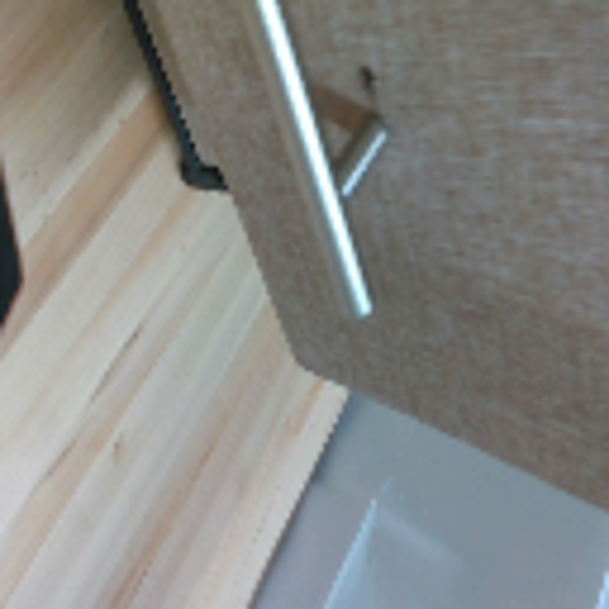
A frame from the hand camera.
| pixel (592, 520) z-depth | 24.0 in |
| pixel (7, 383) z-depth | 17.2 in |
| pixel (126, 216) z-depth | 19.7 in |
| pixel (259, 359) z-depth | 24.9 in |
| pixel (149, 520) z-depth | 21.4 in |
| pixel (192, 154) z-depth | 20.4 in |
